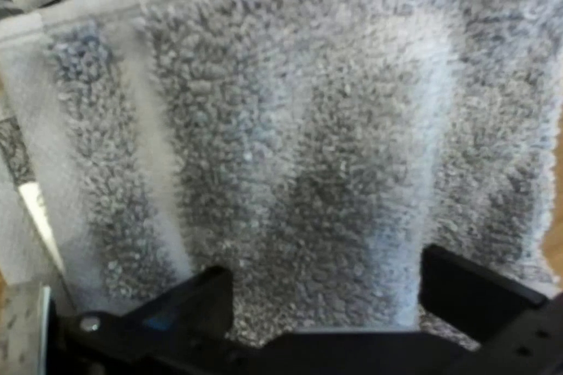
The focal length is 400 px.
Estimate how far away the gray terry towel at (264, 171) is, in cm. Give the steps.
Actual size ≈ 16.4 cm
Edge pixels: (35, 171), (551, 171)
Apparent size = 551 − 35 = 516 px
Depth = focal length × actual size / apparent size = 400 × 16.4 / 516 = 12.7 cm
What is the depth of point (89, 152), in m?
0.115
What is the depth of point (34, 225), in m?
0.117
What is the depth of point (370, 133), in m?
0.123
